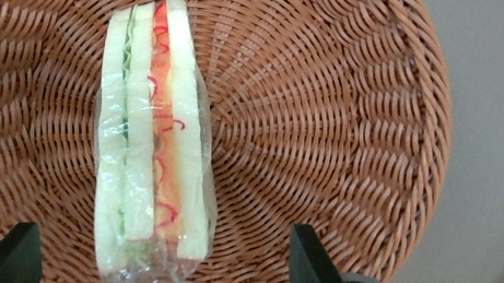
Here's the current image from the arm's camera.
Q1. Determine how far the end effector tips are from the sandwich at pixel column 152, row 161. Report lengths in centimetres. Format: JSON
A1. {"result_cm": 3.6}

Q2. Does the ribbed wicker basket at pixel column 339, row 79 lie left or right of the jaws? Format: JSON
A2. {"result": "right"}

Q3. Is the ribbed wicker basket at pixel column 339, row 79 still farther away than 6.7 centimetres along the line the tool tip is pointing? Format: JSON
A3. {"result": true}

